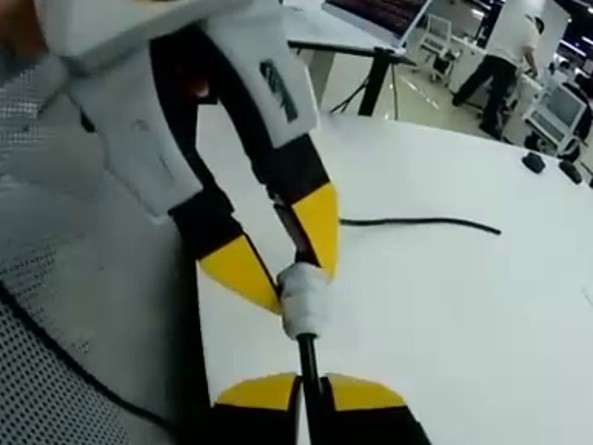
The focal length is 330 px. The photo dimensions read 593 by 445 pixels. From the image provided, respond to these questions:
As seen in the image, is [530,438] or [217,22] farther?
[530,438]

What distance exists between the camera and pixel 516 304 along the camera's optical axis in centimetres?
32.6

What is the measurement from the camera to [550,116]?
2.035 m

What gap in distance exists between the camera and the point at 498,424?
21.4cm

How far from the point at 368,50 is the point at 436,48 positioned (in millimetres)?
4313

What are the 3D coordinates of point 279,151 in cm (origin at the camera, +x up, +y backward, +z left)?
(2.7, -12.4, 0.7)

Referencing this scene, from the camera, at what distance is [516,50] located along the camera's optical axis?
2442 millimetres

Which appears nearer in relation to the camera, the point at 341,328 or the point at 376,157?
the point at 341,328

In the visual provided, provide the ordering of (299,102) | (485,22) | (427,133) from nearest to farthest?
1. (299,102)
2. (427,133)
3. (485,22)

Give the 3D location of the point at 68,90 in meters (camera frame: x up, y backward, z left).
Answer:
(0.047, -0.086, 0.080)

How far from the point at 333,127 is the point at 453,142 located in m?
0.284

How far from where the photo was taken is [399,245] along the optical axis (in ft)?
1.173

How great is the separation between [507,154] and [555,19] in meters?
5.781

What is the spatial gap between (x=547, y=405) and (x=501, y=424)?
7.9cm

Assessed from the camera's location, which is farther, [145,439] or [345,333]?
[345,333]

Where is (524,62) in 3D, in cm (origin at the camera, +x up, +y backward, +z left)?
(169.2, -244.6, -230.5)

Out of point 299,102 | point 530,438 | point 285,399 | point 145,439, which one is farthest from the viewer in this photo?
point 530,438

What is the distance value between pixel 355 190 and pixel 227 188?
162 millimetres

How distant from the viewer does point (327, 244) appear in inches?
5.52

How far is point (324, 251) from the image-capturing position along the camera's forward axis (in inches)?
5.55

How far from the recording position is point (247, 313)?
0.262m

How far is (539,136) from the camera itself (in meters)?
2.190

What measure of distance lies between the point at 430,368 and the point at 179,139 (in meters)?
0.268
